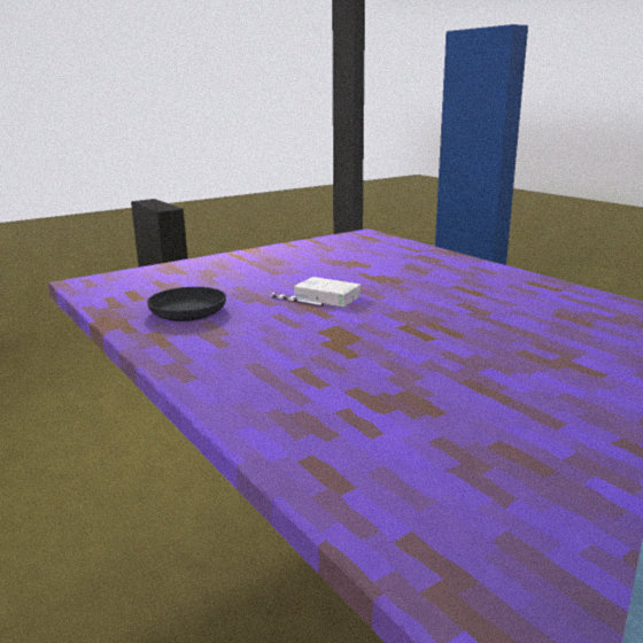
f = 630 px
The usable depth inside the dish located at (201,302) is 1.9 cm.
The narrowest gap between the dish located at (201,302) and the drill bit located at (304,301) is 8.3 cm.
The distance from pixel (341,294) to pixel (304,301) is 6.4 cm.
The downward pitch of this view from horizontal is 20°.
